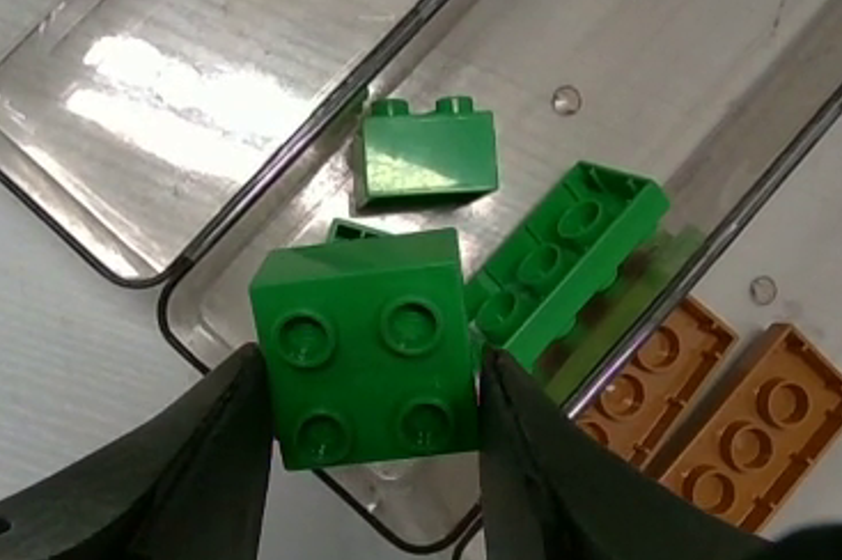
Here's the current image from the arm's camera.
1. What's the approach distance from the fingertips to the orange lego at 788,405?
47 millimeters
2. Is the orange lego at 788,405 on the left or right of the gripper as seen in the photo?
right
